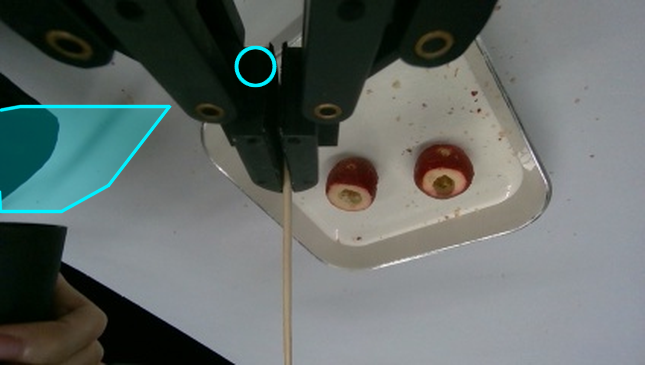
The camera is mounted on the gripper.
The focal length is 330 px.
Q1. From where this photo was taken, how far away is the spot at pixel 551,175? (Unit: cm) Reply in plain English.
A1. Around 17.7 centimetres.

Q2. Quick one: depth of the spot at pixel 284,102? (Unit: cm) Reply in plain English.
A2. About 7.3 centimetres from the camera.

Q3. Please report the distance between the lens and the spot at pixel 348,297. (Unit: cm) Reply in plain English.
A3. Roughly 30.5 centimetres from the viewpoint.

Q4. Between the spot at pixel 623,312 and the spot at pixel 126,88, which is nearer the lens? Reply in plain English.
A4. The spot at pixel 126,88 is closest.

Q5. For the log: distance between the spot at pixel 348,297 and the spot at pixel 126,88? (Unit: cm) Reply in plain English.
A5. My estimate is 24.2 centimetres.

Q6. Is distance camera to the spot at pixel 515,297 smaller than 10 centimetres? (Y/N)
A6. N

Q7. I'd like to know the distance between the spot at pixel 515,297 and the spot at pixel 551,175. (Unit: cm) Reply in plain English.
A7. Around 12.3 centimetres.

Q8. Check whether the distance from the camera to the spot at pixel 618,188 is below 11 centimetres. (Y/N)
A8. N

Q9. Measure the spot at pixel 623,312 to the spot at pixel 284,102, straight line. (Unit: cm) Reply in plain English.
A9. Estimated: 30.2 centimetres.

